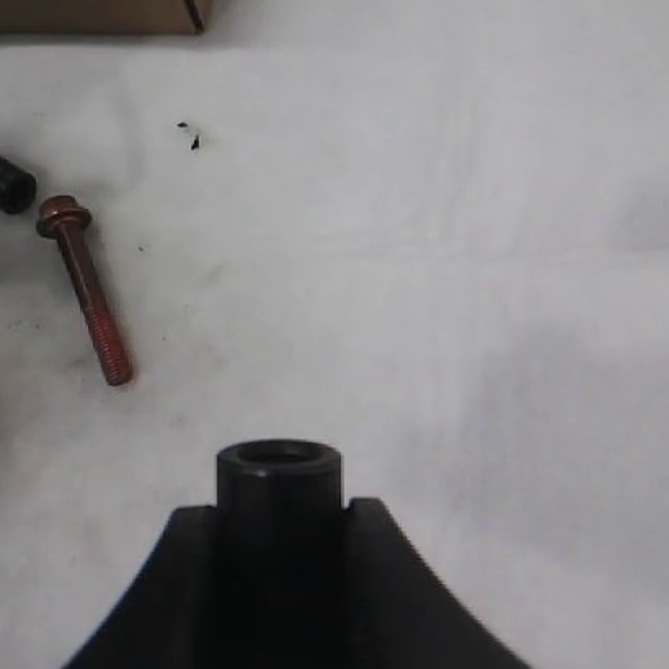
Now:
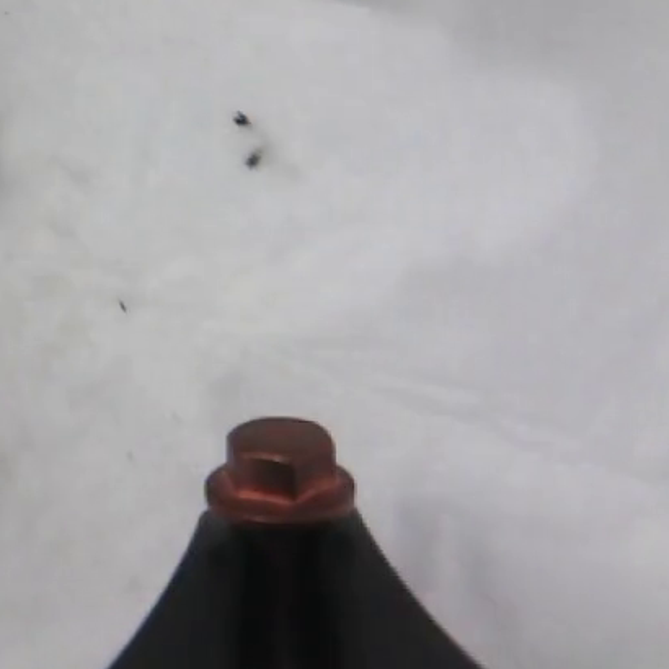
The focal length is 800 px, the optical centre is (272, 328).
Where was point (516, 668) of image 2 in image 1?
[458, 403]
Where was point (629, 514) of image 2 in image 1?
[504, 278]
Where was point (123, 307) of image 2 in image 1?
[141, 249]
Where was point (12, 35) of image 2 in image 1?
[51, 121]
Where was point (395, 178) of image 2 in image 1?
[292, 126]
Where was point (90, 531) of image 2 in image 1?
[146, 392]
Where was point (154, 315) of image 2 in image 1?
[161, 248]
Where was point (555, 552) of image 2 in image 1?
[461, 317]
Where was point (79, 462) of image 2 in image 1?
[131, 351]
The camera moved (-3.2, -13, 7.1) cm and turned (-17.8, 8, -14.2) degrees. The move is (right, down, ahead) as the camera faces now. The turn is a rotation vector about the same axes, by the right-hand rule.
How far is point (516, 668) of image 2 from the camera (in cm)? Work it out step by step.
In image 1: (458, 403)
Lens distortion: small
With the camera's turn undone = (458, 403) rotated by (17.8, -8, 14.2) degrees = (352, 184)
Disparity in y = 184 - 668 = -484 px
Pixels from centre = 184 - 328 = -144 px
Depth = (focal length × move down - pixels from centre × move ahead) / disparity = (800 × (-13) - (-144) × 7.1) / (-484) = (-10400 - (-1022.4)) / (-484) = -9377.6 / (-484) = 19.4 cm
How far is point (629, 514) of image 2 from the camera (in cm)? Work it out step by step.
In image 1: (504, 278)
Lens distortion: small
With the camera's turn undone = (504, 278) rotated by (17.8, -8, 14.2) degrees = (434, 72)
Disparity in y = 72 - 514 = -442 px
Pixels from centre = 72 - 328 = -256 px
Depth = (focal length × move down - pixels from centre × move ahead) / disparity = (800 × (-13) - (-256) × 7.1) / (-442) = (-10400 - (-1817.6)) / (-442) = -8582.4 / (-442) = 19.4 cm
